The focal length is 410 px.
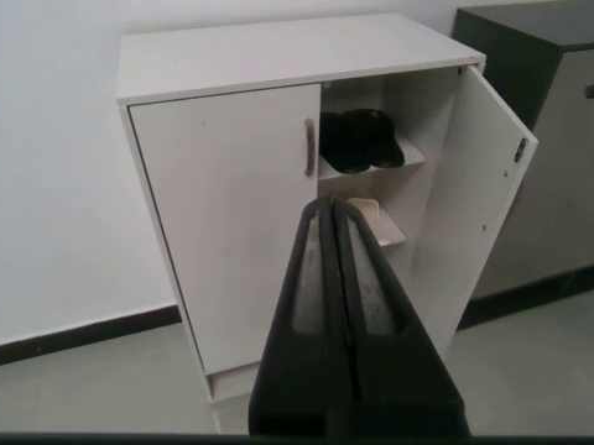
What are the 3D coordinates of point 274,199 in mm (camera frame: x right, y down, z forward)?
(-33, -32, 572)

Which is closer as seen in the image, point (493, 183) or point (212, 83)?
point (212, 83)

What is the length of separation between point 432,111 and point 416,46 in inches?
5.19

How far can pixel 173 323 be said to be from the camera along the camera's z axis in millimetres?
1044

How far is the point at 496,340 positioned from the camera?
1034 mm

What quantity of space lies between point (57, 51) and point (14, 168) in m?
0.226

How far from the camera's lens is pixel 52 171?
0.721 meters

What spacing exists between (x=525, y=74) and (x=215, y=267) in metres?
0.575

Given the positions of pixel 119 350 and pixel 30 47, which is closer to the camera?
pixel 30 47

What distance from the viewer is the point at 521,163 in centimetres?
50.2

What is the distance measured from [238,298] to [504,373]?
0.714 meters

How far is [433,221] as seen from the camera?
723 mm

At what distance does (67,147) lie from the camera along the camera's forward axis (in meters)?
0.703

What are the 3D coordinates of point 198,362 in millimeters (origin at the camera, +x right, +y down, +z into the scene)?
(-183, 261, 748)

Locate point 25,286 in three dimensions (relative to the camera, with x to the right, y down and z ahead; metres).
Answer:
(-0.576, 0.135, 0.852)

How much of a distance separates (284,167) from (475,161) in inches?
11.03

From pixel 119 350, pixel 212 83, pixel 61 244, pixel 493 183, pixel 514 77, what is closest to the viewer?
pixel 212 83

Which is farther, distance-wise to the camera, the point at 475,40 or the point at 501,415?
the point at 501,415

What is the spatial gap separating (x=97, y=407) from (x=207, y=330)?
411 mm

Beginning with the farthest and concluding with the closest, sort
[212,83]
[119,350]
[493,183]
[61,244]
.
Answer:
[119,350], [61,244], [493,183], [212,83]

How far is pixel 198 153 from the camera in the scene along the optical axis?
0.488 meters

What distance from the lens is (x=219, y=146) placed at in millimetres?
492

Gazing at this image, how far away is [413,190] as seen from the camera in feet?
2.527
